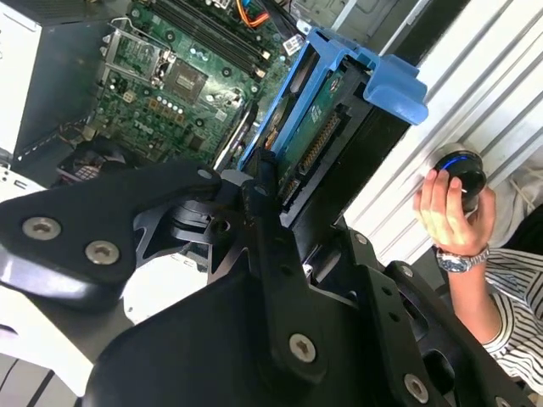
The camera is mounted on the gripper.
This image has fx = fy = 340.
**Could you estimate how far the spot at pixel column 14, row 308 is from the camera? Give it in metres. A rough figure will do.**
0.06

**For the log: distance between the spot at pixel column 85, row 96 and the spot at pixel column 14, row 308? Give it in metres. A rough figure will do.**
0.41

**Which of the spot at pixel column 223, row 121 and the spot at pixel column 105, row 20 is at the greater distance from the camera?**
spot at pixel column 223, row 121

**camera to the spot at pixel column 222, row 138 distance pls
Give it in metres. A rough figure will do.**
0.45

